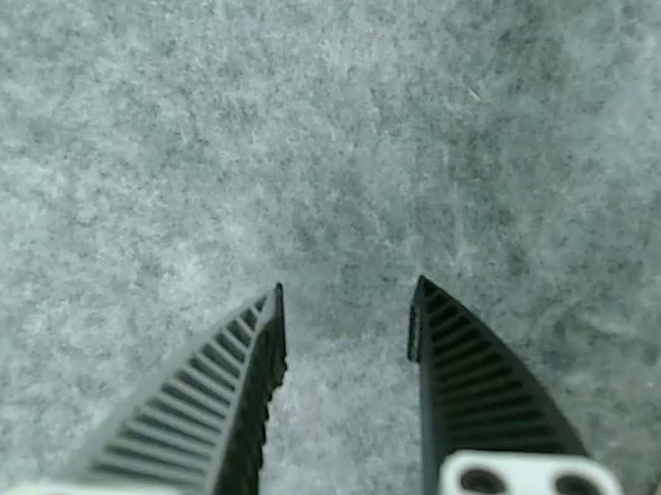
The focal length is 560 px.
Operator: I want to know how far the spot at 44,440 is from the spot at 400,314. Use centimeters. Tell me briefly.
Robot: Best guess: 9.3 cm.
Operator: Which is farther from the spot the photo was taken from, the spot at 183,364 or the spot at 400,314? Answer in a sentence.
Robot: I'd go with the spot at 400,314.
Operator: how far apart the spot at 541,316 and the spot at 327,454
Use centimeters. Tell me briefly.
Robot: Approximately 6.5 cm.
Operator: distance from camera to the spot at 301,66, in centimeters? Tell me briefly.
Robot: Roughly 13.0 cm.
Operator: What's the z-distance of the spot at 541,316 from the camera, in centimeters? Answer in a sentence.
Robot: I'd estimate 14.2 cm.
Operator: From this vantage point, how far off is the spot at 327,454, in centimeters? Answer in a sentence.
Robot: It's about 14.5 cm away.
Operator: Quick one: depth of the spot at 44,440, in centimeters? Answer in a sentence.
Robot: It's 14.1 cm away.
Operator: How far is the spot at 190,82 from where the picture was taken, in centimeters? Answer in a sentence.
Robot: I'd say 12.9 cm.
